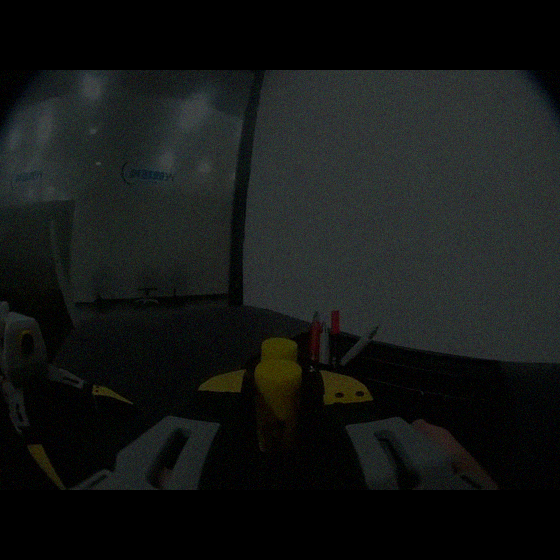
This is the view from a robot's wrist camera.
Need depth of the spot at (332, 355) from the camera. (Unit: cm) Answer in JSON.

{"estimate_cm": 18.8}

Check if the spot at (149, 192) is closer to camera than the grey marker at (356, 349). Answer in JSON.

{"estimate": false}

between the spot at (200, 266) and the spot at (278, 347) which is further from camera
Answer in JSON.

{"estimate": "spot at (200, 266)"}

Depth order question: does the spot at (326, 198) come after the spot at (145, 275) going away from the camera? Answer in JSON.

{"estimate": false}

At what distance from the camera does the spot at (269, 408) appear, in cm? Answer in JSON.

{"estimate_cm": 10.1}

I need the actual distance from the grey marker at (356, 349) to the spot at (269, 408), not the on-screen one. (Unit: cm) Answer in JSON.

{"estimate_cm": 11.9}

